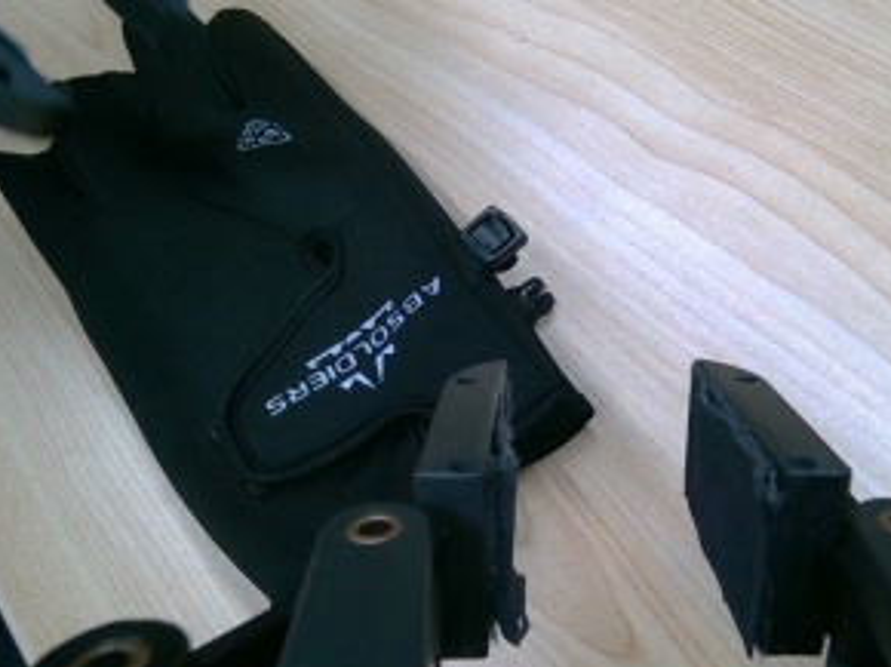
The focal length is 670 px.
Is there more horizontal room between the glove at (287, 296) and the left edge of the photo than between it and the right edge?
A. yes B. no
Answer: B. no
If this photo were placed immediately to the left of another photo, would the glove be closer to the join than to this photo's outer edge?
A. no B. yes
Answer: A. no
